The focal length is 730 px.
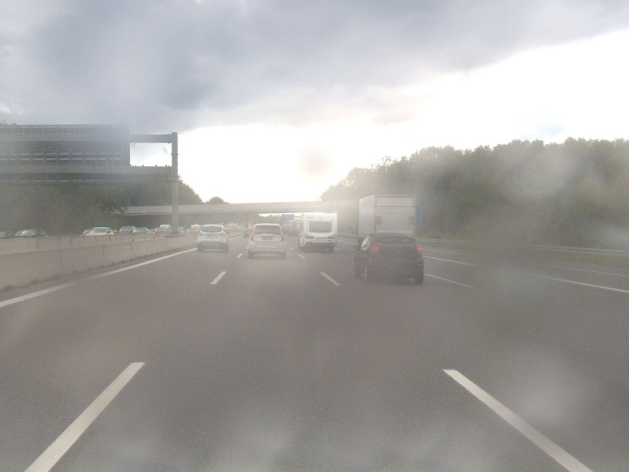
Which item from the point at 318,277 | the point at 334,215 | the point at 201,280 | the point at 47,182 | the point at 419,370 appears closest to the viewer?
the point at 419,370

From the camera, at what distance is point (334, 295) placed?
55.7 ft

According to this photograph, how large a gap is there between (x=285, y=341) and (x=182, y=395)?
137 inches

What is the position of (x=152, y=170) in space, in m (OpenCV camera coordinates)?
(-15.37, -5.94, 68.05)

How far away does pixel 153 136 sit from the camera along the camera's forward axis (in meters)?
68.1

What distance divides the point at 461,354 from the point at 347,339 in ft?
5.34

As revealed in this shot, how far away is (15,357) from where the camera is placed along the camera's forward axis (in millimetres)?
8281

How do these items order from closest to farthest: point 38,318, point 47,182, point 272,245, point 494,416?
1. point 494,416
2. point 38,318
3. point 272,245
4. point 47,182

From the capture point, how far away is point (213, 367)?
797cm

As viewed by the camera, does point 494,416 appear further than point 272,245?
No

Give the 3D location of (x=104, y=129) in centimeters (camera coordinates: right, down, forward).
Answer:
(-2020, -979, 6897)

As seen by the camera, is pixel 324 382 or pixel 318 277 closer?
pixel 324 382

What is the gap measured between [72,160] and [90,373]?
65341 millimetres

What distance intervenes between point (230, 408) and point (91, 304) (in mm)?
8883

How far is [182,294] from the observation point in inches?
657

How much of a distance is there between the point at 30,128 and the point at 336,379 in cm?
6789

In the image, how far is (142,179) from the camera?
68389 mm

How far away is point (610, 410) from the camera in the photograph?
21.2 feet

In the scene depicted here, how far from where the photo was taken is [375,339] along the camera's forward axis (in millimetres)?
10261

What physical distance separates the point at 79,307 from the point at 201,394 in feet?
25.1

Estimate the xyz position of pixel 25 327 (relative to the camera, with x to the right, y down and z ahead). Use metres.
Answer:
(-4.34, 1.31, 10.74)

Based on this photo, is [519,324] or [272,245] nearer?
[519,324]

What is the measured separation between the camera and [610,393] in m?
7.08
